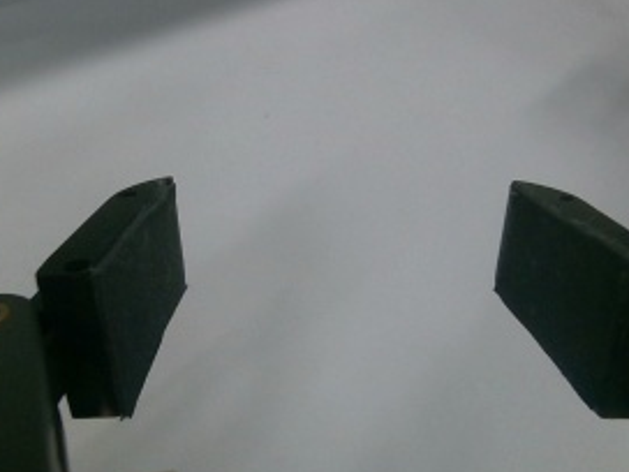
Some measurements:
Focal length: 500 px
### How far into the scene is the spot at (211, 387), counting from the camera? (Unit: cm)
15.0 cm

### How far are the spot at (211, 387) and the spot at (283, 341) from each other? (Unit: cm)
2.7 cm

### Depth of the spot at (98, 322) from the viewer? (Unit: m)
0.073 m

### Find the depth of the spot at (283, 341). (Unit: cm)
16.4 cm

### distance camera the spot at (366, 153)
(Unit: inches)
8.4 in

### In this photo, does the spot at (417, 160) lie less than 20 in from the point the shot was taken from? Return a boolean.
true

